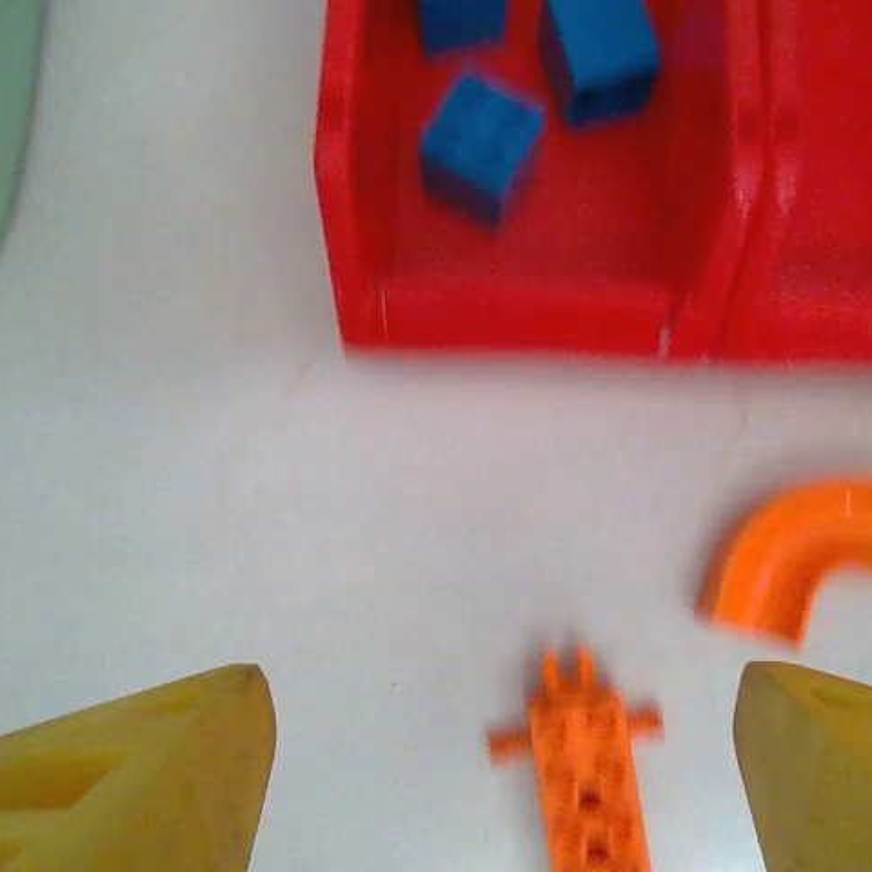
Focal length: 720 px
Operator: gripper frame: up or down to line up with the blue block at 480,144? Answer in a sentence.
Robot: In gripper coordinates, pointing straight at the blue block at 480,144 requires the gripper to move up.
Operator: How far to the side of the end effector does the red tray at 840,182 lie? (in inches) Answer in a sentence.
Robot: The TCP must translate sideways to align with the red tray at 840,182, by 5.1 in to the right.
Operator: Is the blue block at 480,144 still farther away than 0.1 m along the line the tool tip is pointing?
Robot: yes
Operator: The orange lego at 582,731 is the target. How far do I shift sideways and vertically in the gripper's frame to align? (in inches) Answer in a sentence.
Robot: Aligning the claw with the orange lego at 582,731 in the gripper's frame takes 1.1 in to the right and 4.5 in down.
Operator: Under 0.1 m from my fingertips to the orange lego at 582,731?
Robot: no
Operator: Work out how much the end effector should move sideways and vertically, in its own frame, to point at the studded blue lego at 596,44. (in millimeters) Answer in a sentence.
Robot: To line the gripper up with the studded blue lego at 596,44 in its own frame, it should move 33 mm to the right and 87 mm up.
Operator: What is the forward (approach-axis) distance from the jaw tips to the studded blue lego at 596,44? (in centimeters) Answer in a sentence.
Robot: Measured along the approach axis, the fingertips are short of the studded blue lego at 596,44 by 20.6 cm.
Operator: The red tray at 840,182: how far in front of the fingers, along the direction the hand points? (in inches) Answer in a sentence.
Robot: Ignoring sideways offset, the red tray at 840,182 is ahead of the fingertips along the gripper's axis by 8.5 in.
